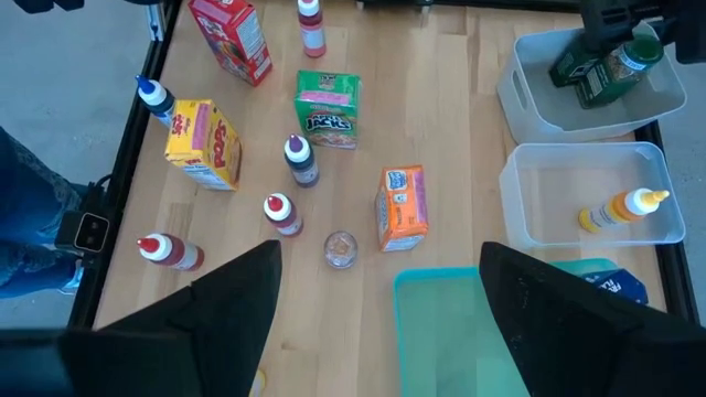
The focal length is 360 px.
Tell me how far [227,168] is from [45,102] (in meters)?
1.568

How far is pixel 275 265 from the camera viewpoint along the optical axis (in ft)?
0.325

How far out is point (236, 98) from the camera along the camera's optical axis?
1.755 feet

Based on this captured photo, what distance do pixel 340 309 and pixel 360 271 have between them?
0.052m

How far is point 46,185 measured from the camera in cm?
110.7

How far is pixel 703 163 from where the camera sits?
1409 millimetres

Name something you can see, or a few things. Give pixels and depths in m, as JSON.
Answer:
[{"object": "yellow bottle", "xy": [624, 210], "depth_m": 0.402}, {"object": "yellow cereal carton", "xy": [204, 140], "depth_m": 0.384}, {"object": "green tray", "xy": [462, 330], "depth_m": 0.438}]

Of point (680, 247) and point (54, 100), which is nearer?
point (680, 247)

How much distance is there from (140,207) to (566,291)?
0.529 meters

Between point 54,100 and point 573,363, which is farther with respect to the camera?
point 54,100

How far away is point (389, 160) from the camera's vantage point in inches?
19.90

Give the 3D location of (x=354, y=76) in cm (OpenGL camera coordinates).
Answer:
(0.4, 13.4, -40.2)

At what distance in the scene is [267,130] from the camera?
0.519m

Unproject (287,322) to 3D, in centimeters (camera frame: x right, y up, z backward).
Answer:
(-7.9, -15.6, -44.1)

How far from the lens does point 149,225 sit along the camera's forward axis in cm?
47.8

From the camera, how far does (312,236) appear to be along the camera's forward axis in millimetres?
473

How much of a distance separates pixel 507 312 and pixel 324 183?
414mm

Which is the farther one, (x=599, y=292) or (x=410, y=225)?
(x=410, y=225)
